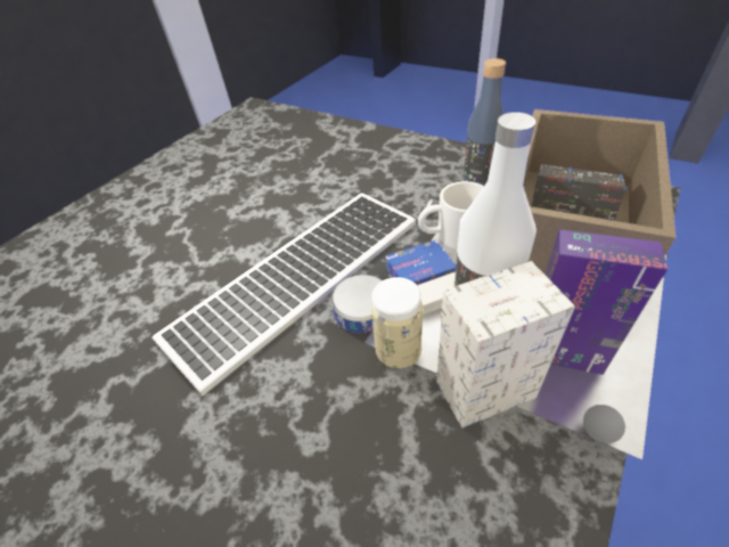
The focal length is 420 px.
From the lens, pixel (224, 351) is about 22.3 inches away.
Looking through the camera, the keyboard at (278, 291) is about 25.0 inches away.
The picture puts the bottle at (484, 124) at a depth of 26.5 inches.
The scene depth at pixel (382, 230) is 28.1 inches.
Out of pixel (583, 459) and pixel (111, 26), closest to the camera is pixel (583, 459).
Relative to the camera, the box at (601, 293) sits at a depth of 16.7 inches.
